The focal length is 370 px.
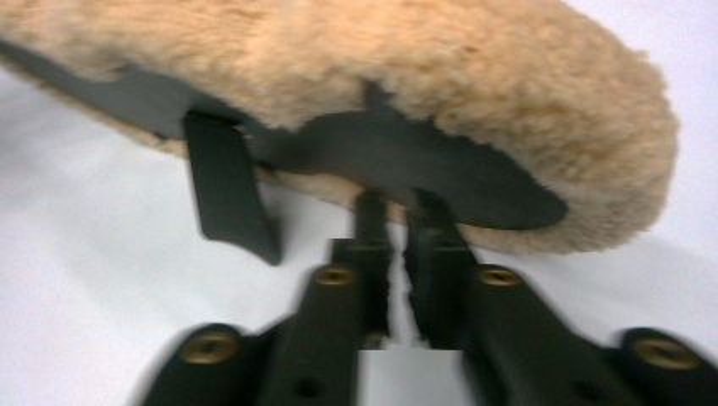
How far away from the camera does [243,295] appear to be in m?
0.177

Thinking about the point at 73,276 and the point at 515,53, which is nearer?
the point at 515,53

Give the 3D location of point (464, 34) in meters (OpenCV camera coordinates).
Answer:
(0.022, -0.034, 0.074)

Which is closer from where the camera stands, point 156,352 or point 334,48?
point 334,48

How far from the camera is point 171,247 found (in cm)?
19.9

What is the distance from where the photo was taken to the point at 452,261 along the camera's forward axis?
3.04 inches

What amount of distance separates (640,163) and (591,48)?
0.027m

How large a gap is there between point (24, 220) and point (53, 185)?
0.091 ft

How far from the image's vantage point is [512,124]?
0.079 m

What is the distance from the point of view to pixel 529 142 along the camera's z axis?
7.4cm

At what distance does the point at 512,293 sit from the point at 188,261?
0.173 metres

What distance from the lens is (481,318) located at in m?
0.062

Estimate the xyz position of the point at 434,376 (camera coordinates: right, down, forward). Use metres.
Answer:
(0.030, 0.069, 0.146)

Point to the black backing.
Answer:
(405, 161)

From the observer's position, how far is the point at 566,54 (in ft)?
0.247

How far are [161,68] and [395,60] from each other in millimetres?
58

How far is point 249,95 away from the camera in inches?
3.32

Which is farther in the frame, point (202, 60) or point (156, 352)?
point (156, 352)
